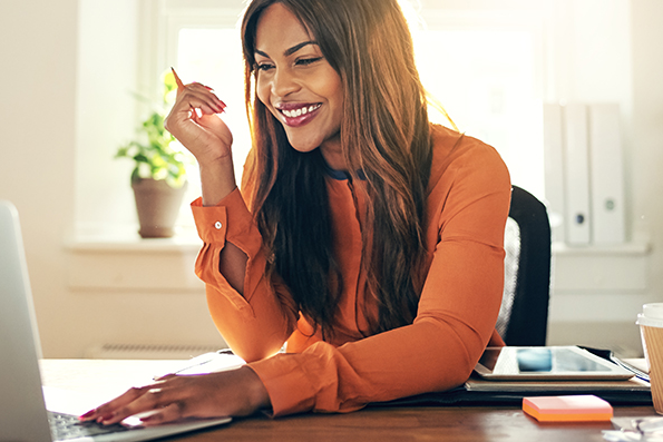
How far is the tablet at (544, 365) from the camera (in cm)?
82.6
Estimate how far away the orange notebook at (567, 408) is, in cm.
66.7
